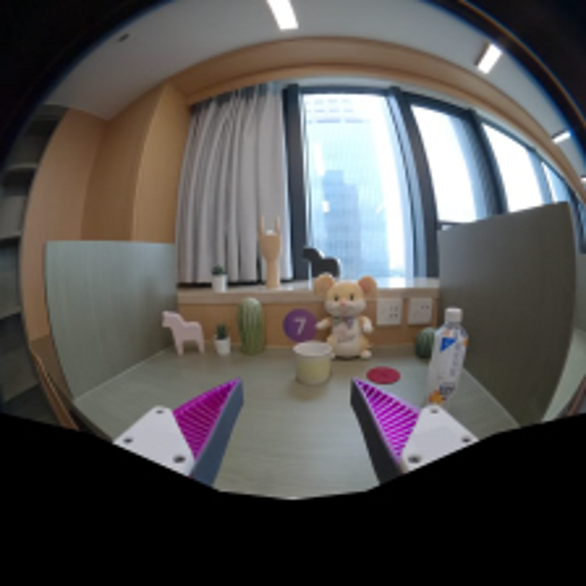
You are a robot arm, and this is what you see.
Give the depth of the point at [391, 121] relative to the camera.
119.5 centimeters
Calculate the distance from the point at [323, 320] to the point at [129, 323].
62.6 centimeters
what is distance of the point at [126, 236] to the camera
86.1 centimeters
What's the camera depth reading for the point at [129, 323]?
58.7 centimeters
